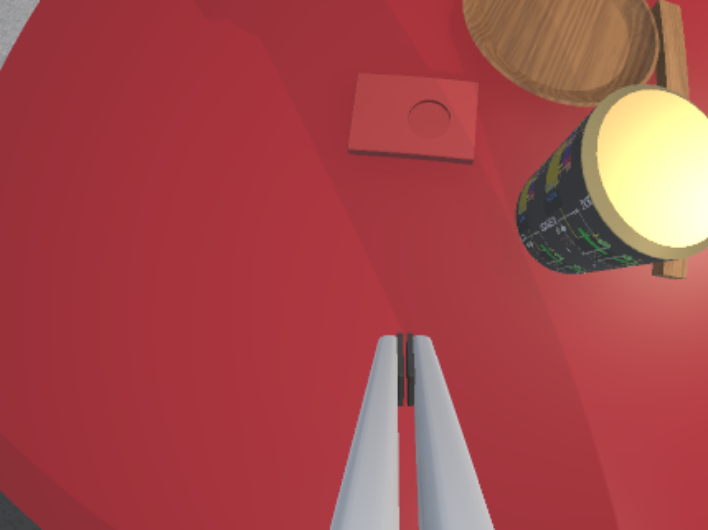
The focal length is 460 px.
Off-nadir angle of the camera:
9°
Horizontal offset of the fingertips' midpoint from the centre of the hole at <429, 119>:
11.5 cm
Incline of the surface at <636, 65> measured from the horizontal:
40°
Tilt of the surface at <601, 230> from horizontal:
89°
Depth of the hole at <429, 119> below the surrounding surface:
0.4 cm
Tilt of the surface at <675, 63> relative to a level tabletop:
0°
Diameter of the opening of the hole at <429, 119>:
2.5 cm
